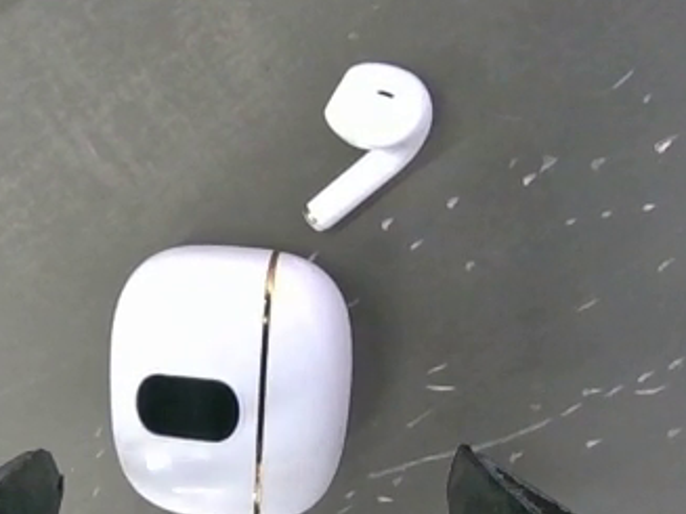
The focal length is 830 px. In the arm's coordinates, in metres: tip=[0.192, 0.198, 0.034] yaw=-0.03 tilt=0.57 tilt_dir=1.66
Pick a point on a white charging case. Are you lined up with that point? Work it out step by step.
White charging case: pixel (233, 336)
Spot straight below the gripper: (253, 471)
Offset right in the image ≈ -0.004 m
Offset up in the image ≈ 0.025 m
Image right, in the arm's axes = (cos(yaw), sin(yaw)) = (cos(-0.03), sin(-0.03)) = (1.000, -0.030)
Image up, in the arm's axes = (-sin(yaw), cos(yaw)) = (0.030, 1.000)
Move = offset right × image right + offset up × image up = -0.004 × (1.000, -0.030) + 0.025 × (0.030, 1.000) = (-0.003, 0.025) m
Target = tip + move = (0.192, 0.198) + (-0.003, 0.025) = (0.189, 0.223) m
Length of the move = √((-0.003)² + 0.025²) = 0.025 m
Lined up (within 0.02 m)? 0.025 ≥ 0.02, so no
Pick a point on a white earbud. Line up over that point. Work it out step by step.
White earbud: pixel (378, 112)
Spot straight below the gripper: (253, 471)
Offset right in the image ≈ 0.020 m
Offset up in the image ≈ 0.063 m
Image right, in the arm's axes = (cos(yaw), sin(yaw)) = (cos(-0.03), sin(-0.03)) = (1.000, -0.030)
Image up, in the arm's axes = (-sin(yaw), cos(yaw)) = (0.030, 1.000)
Move = offset right × image right + offset up × image up = 0.020 × (1.000, -0.030) + 0.063 × (0.030, 1.000) = (0.022, 0.062) m
Target = tip + move = (0.192, 0.198) + (0.022, 0.062) = (0.214, 0.260) m
Length of the move = √(0.022² + 0.062²) = 0.066 m
Already lined up (within 0.02 m)? 0.066 ≥ 0.02, so no
